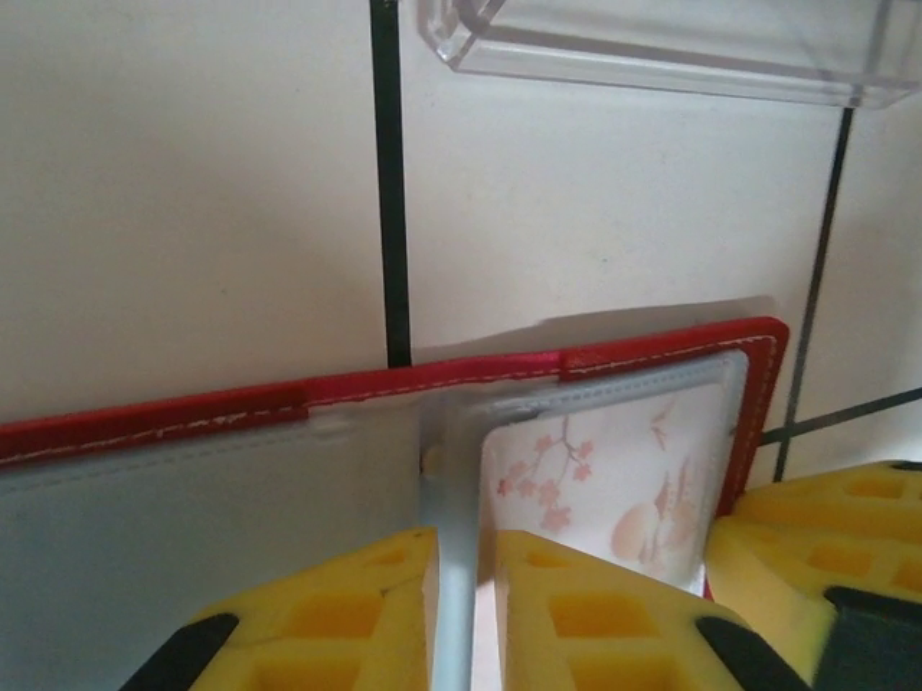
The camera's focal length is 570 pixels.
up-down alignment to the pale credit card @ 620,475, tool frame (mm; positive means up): +5
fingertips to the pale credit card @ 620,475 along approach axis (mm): 15
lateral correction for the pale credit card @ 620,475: right
